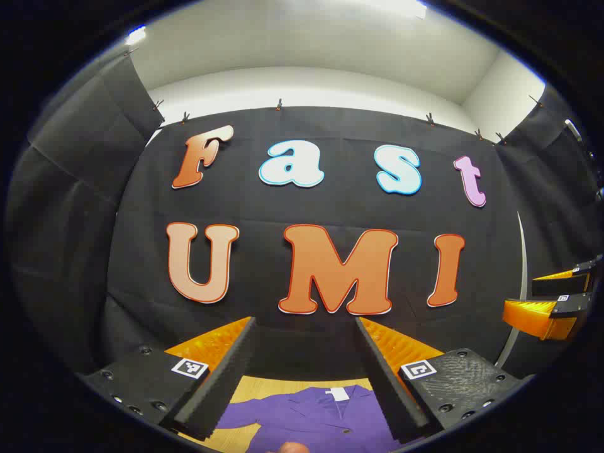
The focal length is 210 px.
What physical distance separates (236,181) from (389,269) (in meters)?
0.659

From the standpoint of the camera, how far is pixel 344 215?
0.660m

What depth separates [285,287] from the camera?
2.043 feet

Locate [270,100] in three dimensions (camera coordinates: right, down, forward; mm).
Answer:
(-188, -849, 971)

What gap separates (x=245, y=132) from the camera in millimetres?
815

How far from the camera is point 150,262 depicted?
653 millimetres

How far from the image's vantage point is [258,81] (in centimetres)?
102.8

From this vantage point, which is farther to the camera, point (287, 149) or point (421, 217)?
point (287, 149)

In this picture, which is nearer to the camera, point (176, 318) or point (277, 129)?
point (176, 318)

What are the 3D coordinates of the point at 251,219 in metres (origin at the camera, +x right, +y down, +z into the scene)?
(-0.171, -0.026, 0.670)

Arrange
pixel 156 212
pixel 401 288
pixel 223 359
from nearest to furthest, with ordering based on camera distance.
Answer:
pixel 223 359
pixel 401 288
pixel 156 212

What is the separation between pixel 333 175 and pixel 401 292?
0.527 m

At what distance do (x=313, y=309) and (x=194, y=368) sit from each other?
599 mm

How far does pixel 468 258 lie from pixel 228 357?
89.5 cm

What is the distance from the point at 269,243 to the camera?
644mm

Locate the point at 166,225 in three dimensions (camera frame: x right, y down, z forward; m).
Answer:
(-0.558, -0.008, 0.694)

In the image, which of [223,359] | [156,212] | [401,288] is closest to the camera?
[223,359]

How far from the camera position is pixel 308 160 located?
0.740m

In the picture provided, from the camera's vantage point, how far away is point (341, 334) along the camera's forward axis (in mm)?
592

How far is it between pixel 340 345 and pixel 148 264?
0.838 metres

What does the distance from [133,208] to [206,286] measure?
573mm

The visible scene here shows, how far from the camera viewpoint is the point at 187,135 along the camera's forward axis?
845 millimetres

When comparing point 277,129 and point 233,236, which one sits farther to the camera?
point 277,129
